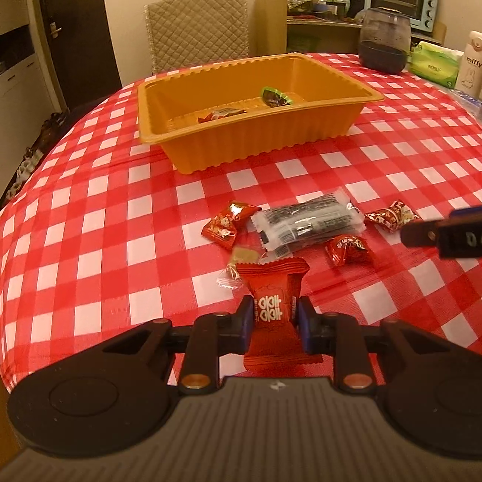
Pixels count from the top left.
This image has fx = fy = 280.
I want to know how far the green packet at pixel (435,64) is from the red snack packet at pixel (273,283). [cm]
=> 74.7 cm
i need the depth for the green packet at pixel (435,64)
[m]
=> 0.539 m
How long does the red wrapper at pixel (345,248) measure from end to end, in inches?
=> 1.3 in
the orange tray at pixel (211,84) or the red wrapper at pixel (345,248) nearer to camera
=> the red wrapper
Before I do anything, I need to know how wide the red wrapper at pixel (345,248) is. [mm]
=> 22 mm
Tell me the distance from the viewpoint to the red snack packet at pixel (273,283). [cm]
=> 14.8 cm
